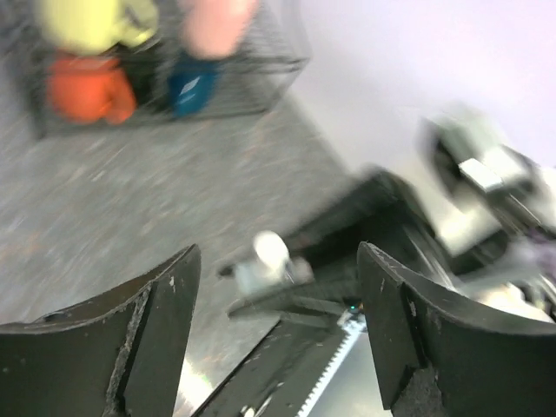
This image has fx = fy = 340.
Input: Distance of the spot at (219, 211) relative to the bottle @ (265, 261)? (Unit: millimeters) Return JSON.
Output: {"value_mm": 424}
Input: Depth of the bottle @ (265, 261) from the viewer? (Unit: millimeters) Return JSON.
Output: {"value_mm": 186}
Input: Judging by depth only, is the spot at (311, 142) nearer to the viewer than the spot at (235, 232)? Return JSON.
Output: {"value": false}
Input: Which is nearer to us in this shot, the spot at (95, 400) or the spot at (16, 190)? Return JSON.
Output: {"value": "spot at (95, 400)"}
Input: So which is further, the spot at (219, 211) or the spot at (127, 16)? Return JSON.
Output: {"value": "spot at (219, 211)"}
